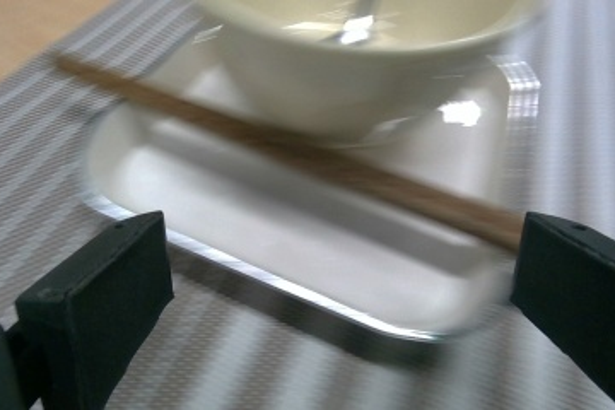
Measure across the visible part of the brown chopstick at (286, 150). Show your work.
Physical span: about 1.2 cm
Edge pixels: (282, 163), (294, 133)
Apparent span = sqrt((294 - 282)^2 + (163 - 133)^2) = 32 px
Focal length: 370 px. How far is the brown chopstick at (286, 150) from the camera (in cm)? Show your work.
Depth = focal length * physical span / apparent span = 370 * 1.2 / 32 = 13.9 cm
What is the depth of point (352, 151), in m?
0.159
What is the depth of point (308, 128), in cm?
12.9
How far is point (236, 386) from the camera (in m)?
0.110
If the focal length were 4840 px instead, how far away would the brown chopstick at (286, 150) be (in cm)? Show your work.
Depth = focal length * physical span / apparent span = 4840 * 1.2 / 32 = 181.5 cm
